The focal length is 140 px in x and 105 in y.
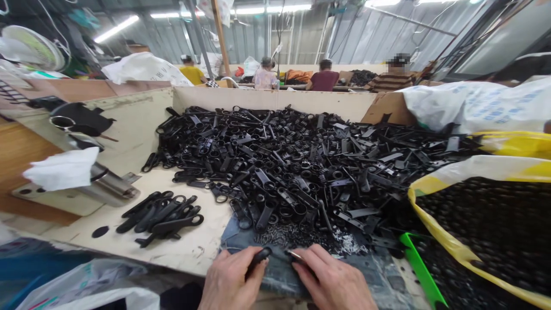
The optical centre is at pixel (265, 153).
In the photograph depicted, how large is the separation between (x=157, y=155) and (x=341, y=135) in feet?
2.211

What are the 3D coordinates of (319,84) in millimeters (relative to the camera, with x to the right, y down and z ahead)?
(783, -1321, 1952)

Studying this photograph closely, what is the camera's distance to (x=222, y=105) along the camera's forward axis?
1.820ft

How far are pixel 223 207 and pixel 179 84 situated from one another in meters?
0.778

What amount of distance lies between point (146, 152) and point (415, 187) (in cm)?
79.3

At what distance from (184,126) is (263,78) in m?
1.982

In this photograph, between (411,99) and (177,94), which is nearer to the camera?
(411,99)

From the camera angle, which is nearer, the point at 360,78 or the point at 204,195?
the point at 204,195

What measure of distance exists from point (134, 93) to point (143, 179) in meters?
0.360

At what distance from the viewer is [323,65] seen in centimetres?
182.4

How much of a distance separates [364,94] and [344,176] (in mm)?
373

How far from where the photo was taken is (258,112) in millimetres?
539

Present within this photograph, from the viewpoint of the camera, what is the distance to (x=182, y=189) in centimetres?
42.1

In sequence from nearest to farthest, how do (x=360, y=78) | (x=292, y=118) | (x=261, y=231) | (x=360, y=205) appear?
(x=261, y=231)
(x=360, y=205)
(x=292, y=118)
(x=360, y=78)

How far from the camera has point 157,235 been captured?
289 millimetres

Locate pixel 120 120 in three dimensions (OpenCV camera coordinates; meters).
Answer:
(-0.417, -0.130, 0.391)

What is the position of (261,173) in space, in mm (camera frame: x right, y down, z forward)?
(-11, 75, 387)

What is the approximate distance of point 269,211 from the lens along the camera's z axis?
1.092ft

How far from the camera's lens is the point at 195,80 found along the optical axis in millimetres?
2104

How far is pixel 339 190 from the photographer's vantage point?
14.50 inches

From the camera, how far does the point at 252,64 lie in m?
2.391

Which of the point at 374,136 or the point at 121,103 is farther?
the point at 374,136

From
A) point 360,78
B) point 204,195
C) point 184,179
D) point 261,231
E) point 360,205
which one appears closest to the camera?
point 261,231
